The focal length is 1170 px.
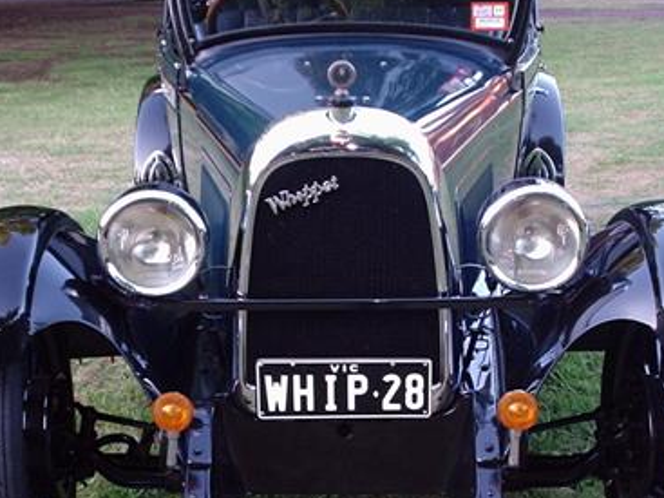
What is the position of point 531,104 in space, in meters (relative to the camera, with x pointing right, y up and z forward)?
(0.73, 0.53, 4.31)

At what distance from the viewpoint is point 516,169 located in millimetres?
3839

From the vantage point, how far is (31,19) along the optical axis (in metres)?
22.5

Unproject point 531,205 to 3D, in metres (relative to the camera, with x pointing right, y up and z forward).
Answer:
(0.49, 0.11, 2.86)

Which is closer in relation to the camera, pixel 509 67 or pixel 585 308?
pixel 585 308

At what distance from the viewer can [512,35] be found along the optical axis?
3.97 m

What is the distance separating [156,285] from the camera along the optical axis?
114 inches

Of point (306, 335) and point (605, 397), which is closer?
point (306, 335)

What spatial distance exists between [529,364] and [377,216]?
656 mm

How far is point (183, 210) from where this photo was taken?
2834mm

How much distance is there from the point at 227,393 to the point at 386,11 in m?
1.70

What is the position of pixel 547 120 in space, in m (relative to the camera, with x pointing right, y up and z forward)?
(0.89, 0.53, 4.86)

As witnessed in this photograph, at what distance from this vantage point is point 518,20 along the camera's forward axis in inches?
156

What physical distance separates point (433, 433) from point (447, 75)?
126cm

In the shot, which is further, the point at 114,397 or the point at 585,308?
the point at 114,397

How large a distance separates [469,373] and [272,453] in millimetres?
543

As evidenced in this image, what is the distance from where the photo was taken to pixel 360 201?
9.28ft

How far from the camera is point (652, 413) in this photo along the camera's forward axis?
3102 mm

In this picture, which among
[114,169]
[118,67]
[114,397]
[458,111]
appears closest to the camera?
[458,111]

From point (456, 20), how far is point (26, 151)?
616cm

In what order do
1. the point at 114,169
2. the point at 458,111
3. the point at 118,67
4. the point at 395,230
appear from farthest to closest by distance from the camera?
the point at 118,67, the point at 114,169, the point at 458,111, the point at 395,230

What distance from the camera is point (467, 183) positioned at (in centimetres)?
337

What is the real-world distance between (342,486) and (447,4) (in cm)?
185
